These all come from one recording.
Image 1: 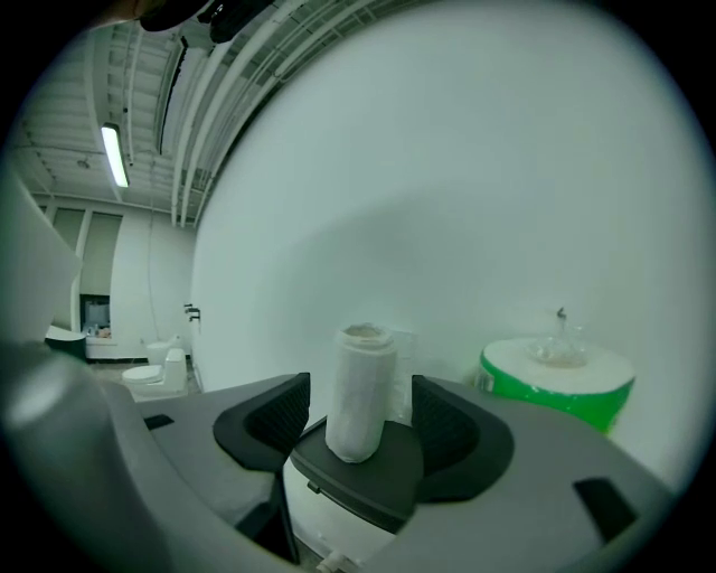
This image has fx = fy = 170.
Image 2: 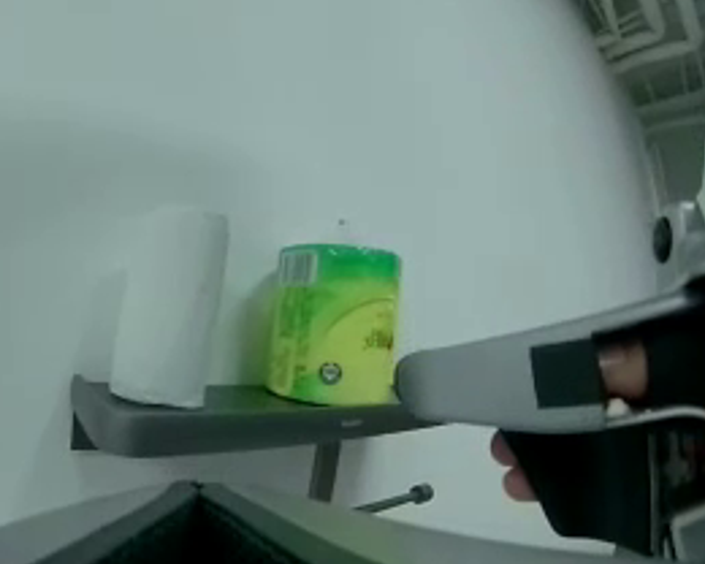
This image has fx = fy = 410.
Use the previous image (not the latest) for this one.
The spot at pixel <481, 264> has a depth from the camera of 11.5 cm.
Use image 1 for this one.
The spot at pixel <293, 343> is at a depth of 25.3 cm.
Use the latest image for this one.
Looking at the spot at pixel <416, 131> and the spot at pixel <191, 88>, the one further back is the spot at pixel <416, 131>.
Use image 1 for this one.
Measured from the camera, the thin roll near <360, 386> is 9.8 cm away.
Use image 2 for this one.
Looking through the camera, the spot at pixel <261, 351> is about 30.6 cm away.
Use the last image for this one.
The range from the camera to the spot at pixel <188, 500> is 8.9 cm.
